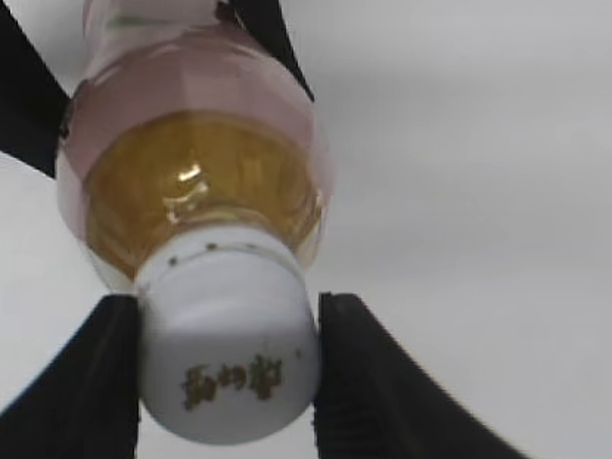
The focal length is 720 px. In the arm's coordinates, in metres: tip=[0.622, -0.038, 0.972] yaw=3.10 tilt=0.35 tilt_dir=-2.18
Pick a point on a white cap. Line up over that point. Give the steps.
White cap: at (227, 360)
Where the gripper would land: (231, 345)
Error right in the picture ≈ -0.004 m
Error up in the picture ≈ 0.003 m
Picture right, in the arm's axes = (cos(yaw), sin(yaw)) = (cos(3.10), sin(3.10)) = (-0.999, 0.042)
Picture up, in the arm's axes = (-sin(yaw), cos(yaw)) = (-0.042, -0.999)
Move = error right · picture right + error up · picture up = -0.004 · (-0.999, 0.042) + 0.003 · (-0.042, -0.999) = (0.004, -0.003) m
Goal = tip + move = (0.622, -0.038) + (0.004, -0.003) = (0.626, -0.041) m
Length of the move = √(0.004² + (-0.003)²) = 0.005 m
Already lined up (within 0.02 m)? 0.005 < 0.02, so yes
